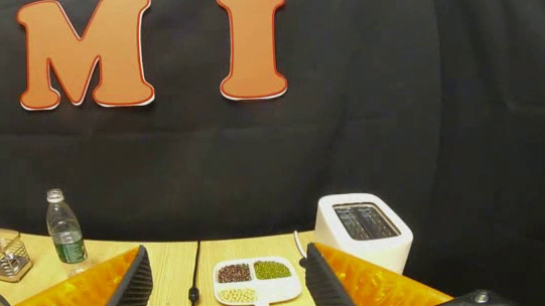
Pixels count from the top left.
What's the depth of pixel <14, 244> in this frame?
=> It's 47.2 centimeters away.
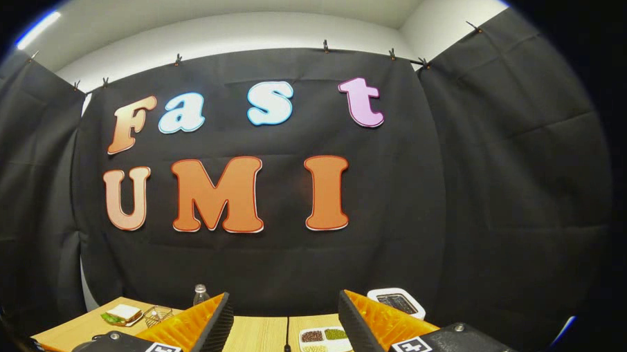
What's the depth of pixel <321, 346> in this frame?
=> It's 42.5 centimeters away.
